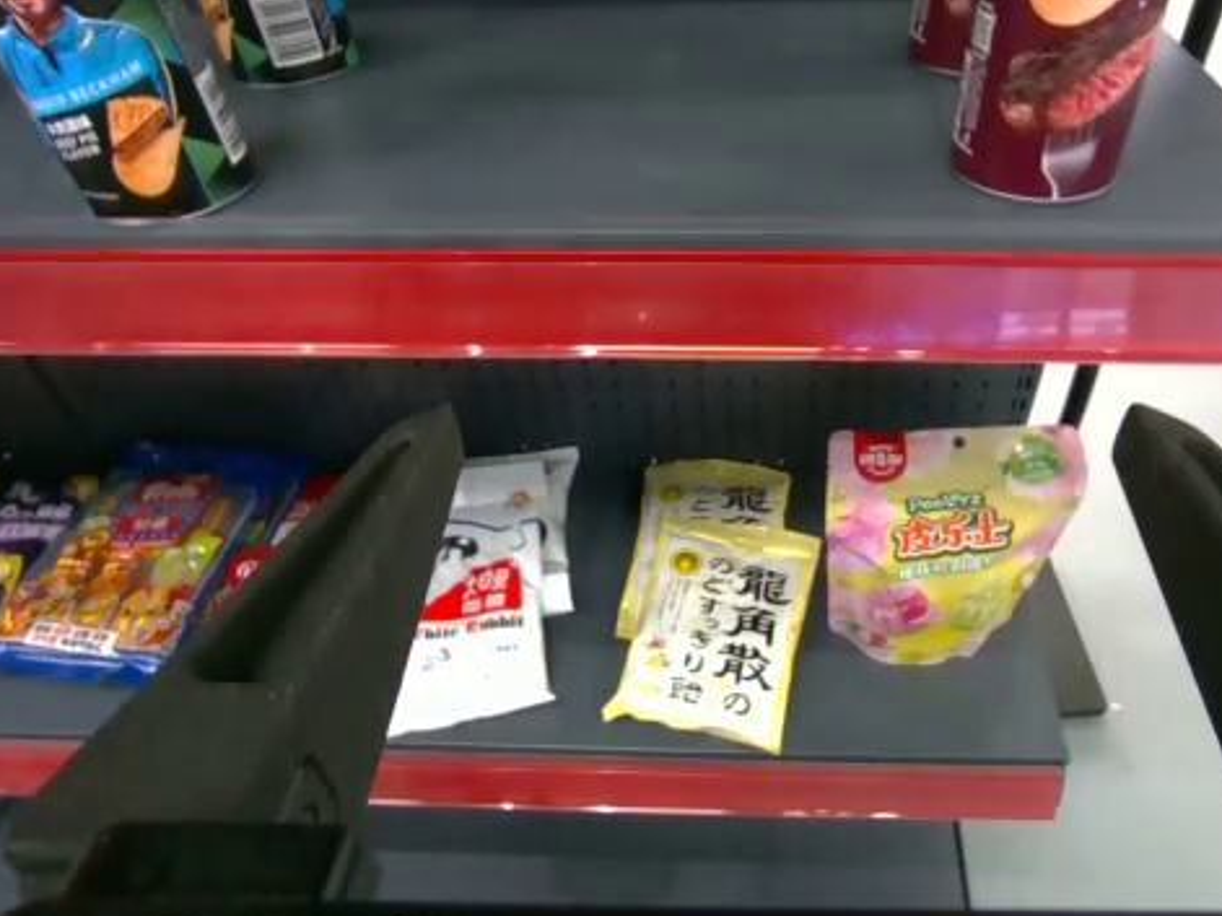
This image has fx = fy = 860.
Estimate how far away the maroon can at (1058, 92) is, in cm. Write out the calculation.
Actual span ≈ 6.1 cm
Endpoints: (963, 75), (1134, 106)
Apparent span = √((1134 - 963)² + (106 - 75)²) = 174 px
Depth = focal length × actual span / apparent span = 860 × 6.1 / 174 = 30.1 cm
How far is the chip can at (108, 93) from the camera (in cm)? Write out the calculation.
Actual span ≈ 6.4 cm
Endpoints: (39, 130), (205, 43)
Apparent span = √((205 - 39)² + (130 - 43)²) = 187 px
Depth = focal length × actual span / apparent span = 860 × 6.4 / 187 = 29.4 cm
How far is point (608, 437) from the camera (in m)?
0.806
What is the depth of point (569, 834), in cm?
98.4
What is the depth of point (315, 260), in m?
0.313
